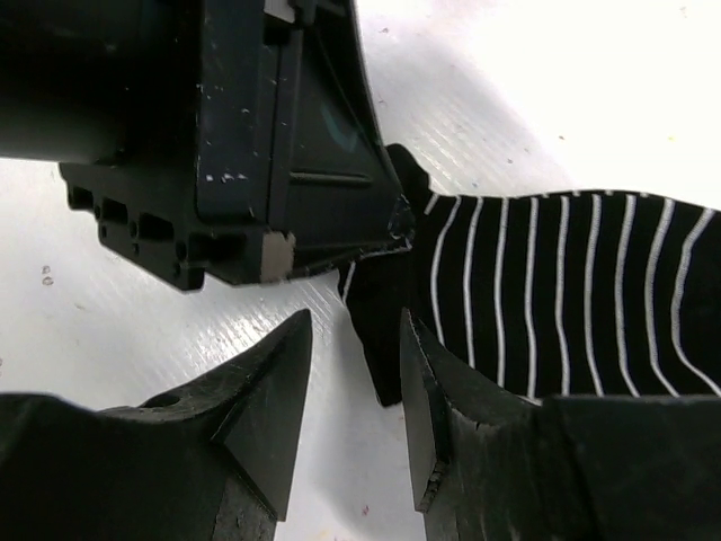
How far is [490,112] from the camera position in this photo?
184mm

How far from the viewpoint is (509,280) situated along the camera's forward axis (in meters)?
0.169

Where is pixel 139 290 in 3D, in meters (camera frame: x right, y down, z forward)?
(-0.097, 0.009, 0.185)

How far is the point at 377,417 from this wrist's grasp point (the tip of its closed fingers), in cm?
4.5

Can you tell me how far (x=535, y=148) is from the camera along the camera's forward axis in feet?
0.590

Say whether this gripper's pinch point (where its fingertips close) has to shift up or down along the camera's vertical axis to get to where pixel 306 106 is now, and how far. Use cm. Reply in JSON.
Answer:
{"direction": "up", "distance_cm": 5.9}

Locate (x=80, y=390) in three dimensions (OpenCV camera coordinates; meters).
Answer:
(-0.119, 0.050, 0.181)

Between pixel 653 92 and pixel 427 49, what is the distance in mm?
95

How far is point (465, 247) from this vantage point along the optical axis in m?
0.173

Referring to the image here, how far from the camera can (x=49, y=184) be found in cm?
19.4

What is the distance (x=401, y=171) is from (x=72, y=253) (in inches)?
5.70

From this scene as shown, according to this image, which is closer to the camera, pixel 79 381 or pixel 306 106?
pixel 306 106

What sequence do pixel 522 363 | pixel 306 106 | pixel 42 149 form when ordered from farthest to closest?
pixel 522 363
pixel 306 106
pixel 42 149

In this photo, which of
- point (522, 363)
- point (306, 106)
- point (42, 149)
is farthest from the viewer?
point (522, 363)

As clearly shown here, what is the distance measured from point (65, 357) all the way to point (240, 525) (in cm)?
14.8

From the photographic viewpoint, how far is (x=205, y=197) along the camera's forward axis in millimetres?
71

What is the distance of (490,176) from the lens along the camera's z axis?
18.0 cm

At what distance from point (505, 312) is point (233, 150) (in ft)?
0.413

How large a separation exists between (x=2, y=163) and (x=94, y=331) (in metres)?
0.090

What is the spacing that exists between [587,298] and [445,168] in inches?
2.93

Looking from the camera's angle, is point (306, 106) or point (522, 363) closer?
point (306, 106)

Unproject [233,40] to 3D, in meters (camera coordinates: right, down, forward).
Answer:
(-0.021, -0.035, 0.068)

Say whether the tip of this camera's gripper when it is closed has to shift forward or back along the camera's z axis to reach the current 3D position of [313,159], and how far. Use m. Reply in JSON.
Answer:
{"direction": "back", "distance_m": 0.031}

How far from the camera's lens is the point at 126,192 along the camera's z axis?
0.288 feet

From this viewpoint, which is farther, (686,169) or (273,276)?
(686,169)

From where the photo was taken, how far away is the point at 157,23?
68 millimetres

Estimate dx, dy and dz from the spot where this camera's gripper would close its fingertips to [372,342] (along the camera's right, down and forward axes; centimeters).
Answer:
(0.6, 1.0, 2.3)
